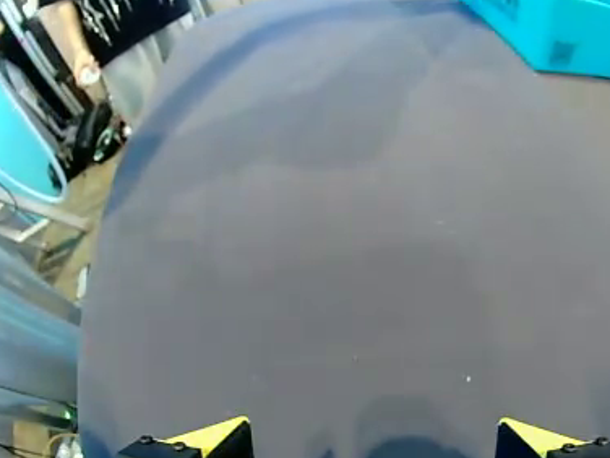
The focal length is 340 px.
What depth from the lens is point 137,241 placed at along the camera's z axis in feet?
1.245

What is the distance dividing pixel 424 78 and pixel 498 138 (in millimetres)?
142

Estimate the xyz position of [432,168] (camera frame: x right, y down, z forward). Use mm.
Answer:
(123, -64, 320)

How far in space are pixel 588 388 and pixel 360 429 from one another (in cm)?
18.4

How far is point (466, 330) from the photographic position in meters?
0.229

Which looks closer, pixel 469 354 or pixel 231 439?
pixel 231 439

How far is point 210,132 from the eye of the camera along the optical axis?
0.451 meters

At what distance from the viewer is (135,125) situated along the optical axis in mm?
546

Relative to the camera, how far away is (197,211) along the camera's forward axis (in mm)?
372

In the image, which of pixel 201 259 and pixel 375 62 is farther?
pixel 375 62

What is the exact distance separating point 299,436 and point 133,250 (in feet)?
0.925

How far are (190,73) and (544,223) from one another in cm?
63.1

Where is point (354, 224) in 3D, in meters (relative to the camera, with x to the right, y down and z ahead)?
(0.044, -0.004, 0.306)

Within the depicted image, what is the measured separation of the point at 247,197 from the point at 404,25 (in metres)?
0.430

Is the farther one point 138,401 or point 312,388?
point 138,401

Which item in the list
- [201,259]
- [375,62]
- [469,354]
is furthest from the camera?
[375,62]

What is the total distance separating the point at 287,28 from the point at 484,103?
0.428 meters

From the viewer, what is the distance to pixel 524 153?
12.04 inches

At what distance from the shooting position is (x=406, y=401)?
0.213m

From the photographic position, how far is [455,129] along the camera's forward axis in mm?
344

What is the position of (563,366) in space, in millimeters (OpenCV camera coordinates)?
(195, 98, 189)

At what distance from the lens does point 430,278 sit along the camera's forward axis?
259mm

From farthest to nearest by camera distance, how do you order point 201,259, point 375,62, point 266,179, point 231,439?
1. point 375,62
2. point 266,179
3. point 201,259
4. point 231,439
